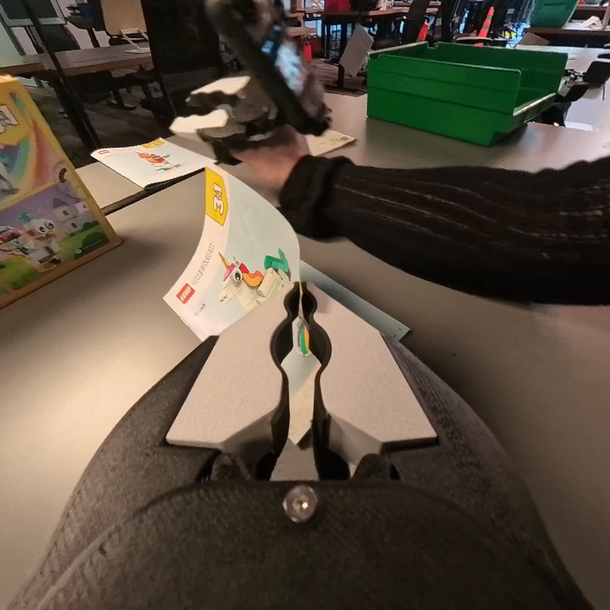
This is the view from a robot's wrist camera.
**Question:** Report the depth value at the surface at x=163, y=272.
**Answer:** 277 millimetres.

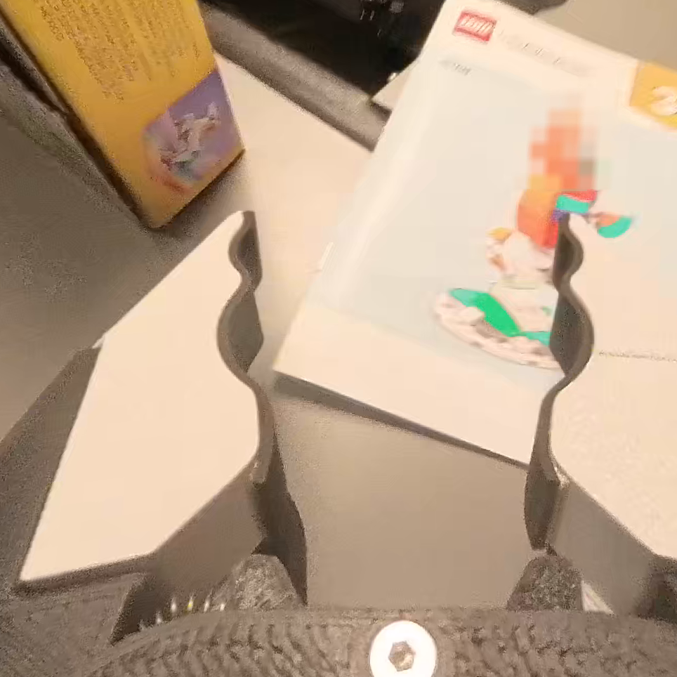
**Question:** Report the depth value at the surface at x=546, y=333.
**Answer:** 174 millimetres.

